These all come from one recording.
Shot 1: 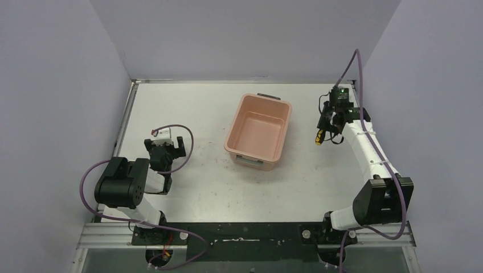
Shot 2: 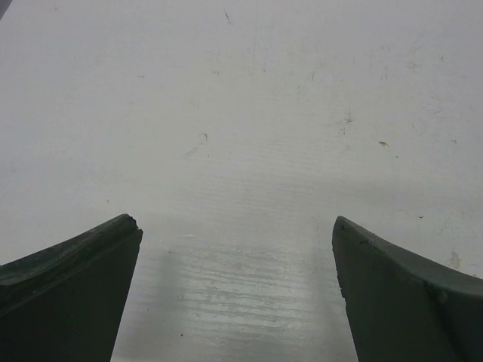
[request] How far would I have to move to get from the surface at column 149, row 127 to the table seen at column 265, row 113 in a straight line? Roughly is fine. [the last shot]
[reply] around 8 cm
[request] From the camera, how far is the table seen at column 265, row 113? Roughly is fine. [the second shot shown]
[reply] around 22 cm
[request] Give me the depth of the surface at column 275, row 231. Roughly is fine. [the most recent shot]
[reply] around 19 cm
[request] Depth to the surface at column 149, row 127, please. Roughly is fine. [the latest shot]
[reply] around 22 cm
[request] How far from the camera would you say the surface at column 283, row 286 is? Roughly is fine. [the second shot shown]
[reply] around 17 cm
